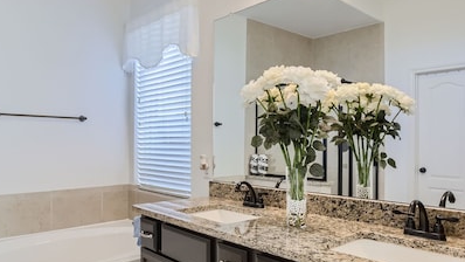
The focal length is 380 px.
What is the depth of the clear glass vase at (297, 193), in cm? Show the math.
Endpoints: (295, 167), (296, 227)
Real size ≈ 25.5 cm
Apparent size = √((296 - 295)² + (227 - 167)²) = 60 px
Distance = focal length × real size / apparent size = 380 × 25.5 / 60 = 161.5 cm
